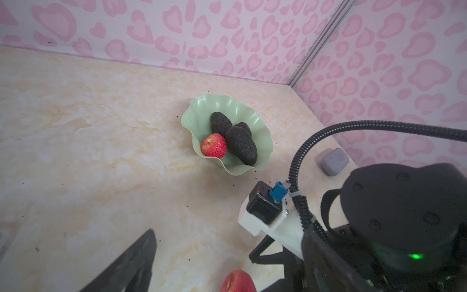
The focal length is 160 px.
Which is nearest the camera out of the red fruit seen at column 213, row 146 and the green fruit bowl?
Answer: red fruit
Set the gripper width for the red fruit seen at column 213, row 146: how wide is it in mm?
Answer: 53
